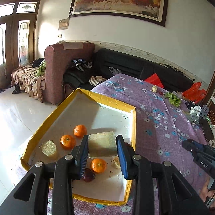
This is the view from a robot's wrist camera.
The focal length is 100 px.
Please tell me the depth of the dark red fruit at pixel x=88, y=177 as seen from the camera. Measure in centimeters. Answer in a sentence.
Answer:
Looking through the camera, the dark red fruit at pixel x=88, y=177 is about 16.3 cm away.
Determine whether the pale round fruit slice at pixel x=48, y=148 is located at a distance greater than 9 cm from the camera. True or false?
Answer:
true
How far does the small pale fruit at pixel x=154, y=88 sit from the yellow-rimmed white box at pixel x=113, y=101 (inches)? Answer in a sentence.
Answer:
In the real scene, the yellow-rimmed white box at pixel x=113, y=101 and the small pale fruit at pixel x=154, y=88 are separated by 15.9 in, point to point.
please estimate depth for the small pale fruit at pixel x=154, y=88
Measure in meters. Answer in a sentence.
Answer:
The small pale fruit at pixel x=154, y=88 appears at a camera distance of 0.628 m.
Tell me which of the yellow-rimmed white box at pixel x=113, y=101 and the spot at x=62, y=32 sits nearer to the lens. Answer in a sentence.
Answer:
Depth-wise, of the yellow-rimmed white box at pixel x=113, y=101 and the spot at x=62, y=32, the nearer is the yellow-rimmed white box at pixel x=113, y=101.
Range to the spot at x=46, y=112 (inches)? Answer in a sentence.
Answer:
The camera sees the spot at x=46, y=112 at a depth of 51.6 in.
